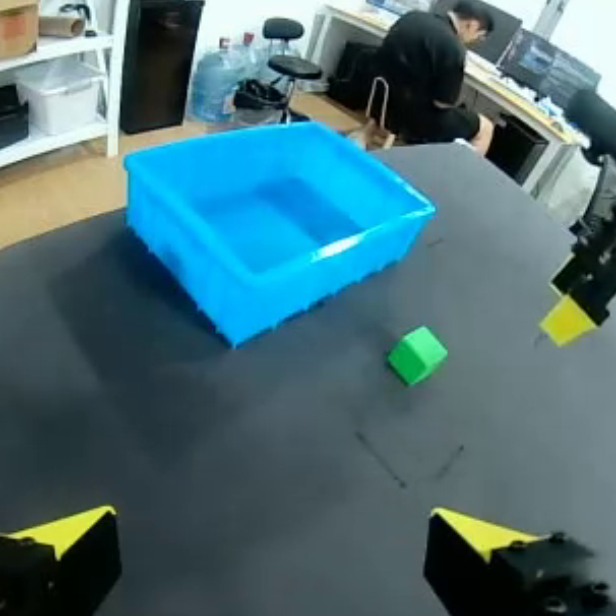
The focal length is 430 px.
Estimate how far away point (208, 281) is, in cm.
28.3
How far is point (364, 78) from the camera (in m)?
2.303
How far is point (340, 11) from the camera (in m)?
1.887
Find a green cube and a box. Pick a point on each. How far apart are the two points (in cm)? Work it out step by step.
Green cube: at (419, 352), depth ≈ 30.3 cm
Box: at (275, 279), depth ≈ 25.2 cm
Difference in the image plane ≈ 11.5 cm
Depth difference = 30.3 − 25.2 = 5.1 cm
Distance = √(difference in the image plane² + depth difference²) = √(11.5² + 5.1²) = 12.6 cm
